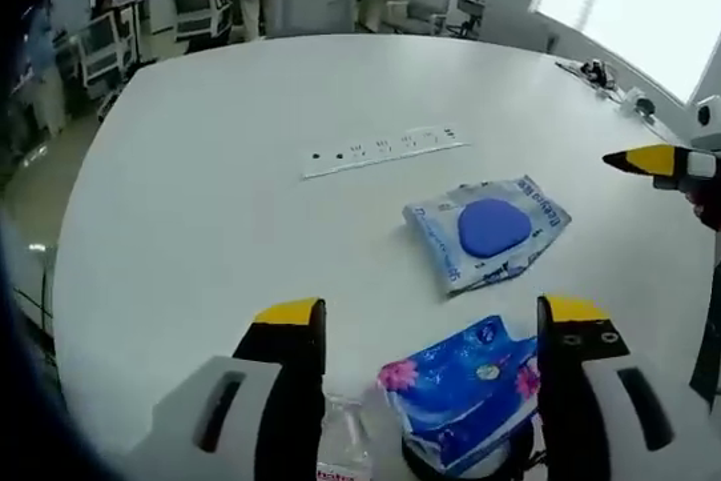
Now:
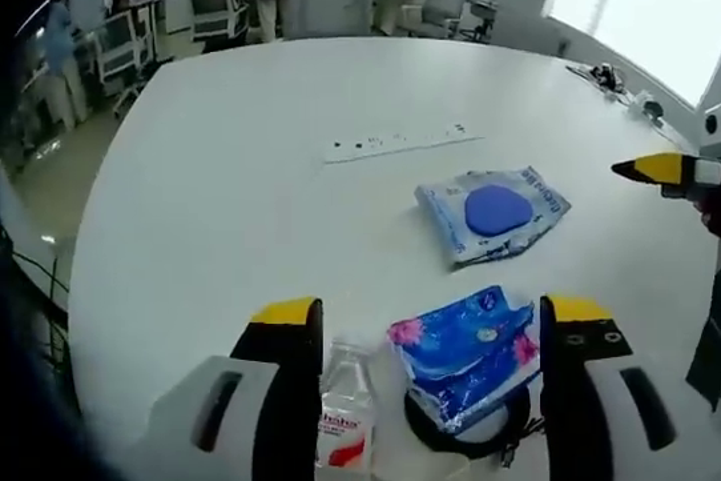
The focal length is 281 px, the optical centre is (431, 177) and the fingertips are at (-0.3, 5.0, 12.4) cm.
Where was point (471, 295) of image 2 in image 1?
[468, 327]
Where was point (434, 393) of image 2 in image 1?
[433, 439]
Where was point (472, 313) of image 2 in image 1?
[471, 347]
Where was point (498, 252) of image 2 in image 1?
[496, 275]
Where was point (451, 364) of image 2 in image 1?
[450, 409]
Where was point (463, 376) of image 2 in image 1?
[463, 420]
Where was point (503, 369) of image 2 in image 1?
[506, 408]
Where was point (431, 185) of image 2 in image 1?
[421, 203]
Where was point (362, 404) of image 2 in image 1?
[357, 459]
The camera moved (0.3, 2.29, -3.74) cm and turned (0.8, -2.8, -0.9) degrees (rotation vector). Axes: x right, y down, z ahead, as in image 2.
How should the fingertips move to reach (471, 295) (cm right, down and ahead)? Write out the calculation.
Match in image 1: (468, 327)
Lens distortion: too large to triangulate
Depth: about 26.5 cm
Right of the camera: about 4.1 cm
Down from the camera: about 11.9 cm
From the fingertips = (right, down, depth) - fingertips = (4.1, 11.9, 26.5) - (-0.3, 5.0, 12.4) = (4.4, 6.9, 14.1) cm
Between the fingers? no
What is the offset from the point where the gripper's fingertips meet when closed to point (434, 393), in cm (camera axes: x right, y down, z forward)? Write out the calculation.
Match in image 1: (433, 439)
Lens distortion: too large to triangulate
Depth: about 17.1 cm
Right of the camera: about 0.2 cm
Down from the camera: about 16.7 cm
From the fingertips = (right, down, depth) - fingertips = (0.2, 16.7, 17.1) - (-0.3, 5.0, 12.4) = (0.5, 11.7, 4.7) cm
Between the fingers? no
